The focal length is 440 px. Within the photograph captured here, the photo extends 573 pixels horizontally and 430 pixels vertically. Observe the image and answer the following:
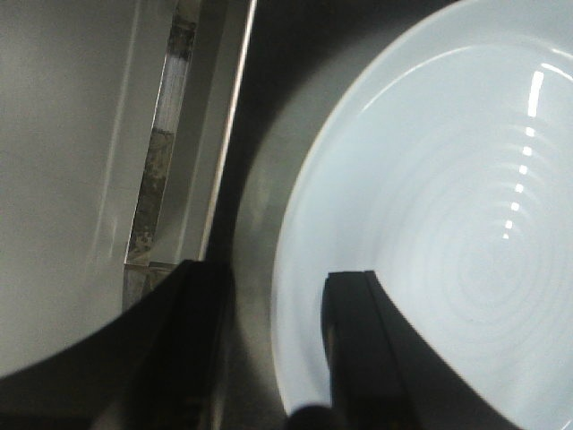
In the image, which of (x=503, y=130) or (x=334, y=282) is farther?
(x=503, y=130)

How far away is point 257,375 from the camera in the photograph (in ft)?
0.466

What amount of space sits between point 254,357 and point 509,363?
103 mm

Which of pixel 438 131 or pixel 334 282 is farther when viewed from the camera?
pixel 438 131

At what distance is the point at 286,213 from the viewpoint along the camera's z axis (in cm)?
13.8

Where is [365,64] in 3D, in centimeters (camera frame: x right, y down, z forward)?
(2.8, -4.1, 13.9)

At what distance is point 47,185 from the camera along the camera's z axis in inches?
33.09

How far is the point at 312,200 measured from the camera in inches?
5.48

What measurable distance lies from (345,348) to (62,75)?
2.901 feet

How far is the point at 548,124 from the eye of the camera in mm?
166

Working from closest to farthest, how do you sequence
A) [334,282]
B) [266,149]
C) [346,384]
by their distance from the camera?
[346,384] → [334,282] → [266,149]

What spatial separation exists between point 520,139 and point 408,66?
55 millimetres

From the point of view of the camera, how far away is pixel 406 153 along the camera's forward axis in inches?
5.84

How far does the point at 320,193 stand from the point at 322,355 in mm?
53

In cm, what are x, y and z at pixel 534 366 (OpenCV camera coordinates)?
(10.2, 6.8, 17.6)

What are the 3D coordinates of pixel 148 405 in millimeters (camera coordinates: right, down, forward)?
(-20, 33, 71)

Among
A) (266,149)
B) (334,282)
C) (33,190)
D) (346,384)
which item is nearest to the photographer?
(346,384)

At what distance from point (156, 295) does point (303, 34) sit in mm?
87

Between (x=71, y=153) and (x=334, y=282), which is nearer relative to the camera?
(x=334, y=282)

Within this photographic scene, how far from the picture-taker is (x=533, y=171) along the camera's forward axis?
16.7 centimetres

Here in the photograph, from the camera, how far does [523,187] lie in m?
0.166

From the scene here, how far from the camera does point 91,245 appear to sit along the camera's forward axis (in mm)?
861

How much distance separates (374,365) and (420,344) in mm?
12
